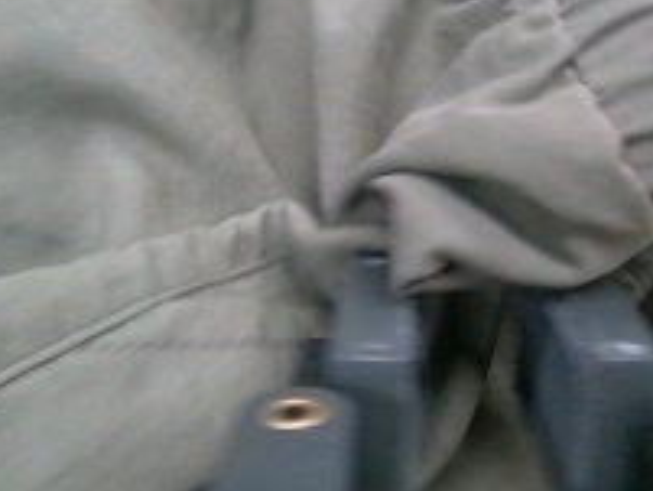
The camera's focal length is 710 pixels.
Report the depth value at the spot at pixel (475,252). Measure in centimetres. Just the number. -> 8.9
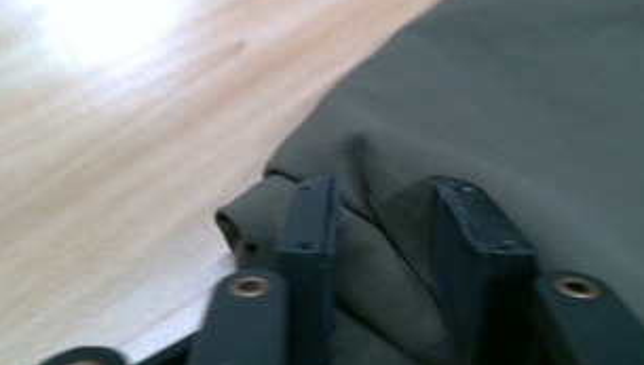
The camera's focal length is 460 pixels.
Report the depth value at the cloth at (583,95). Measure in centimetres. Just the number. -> 16.0
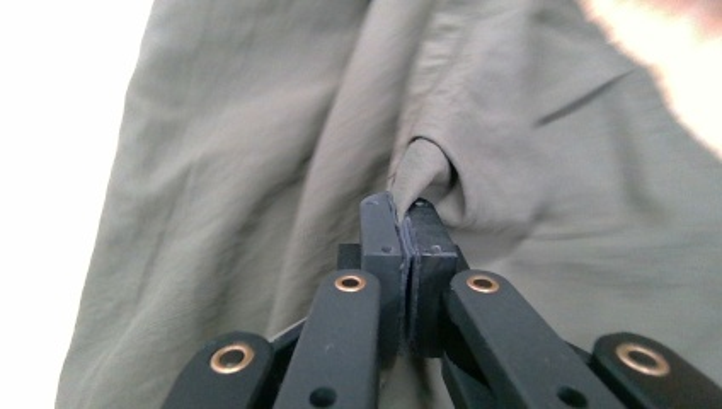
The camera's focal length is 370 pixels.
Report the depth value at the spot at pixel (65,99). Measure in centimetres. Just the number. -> 19.6
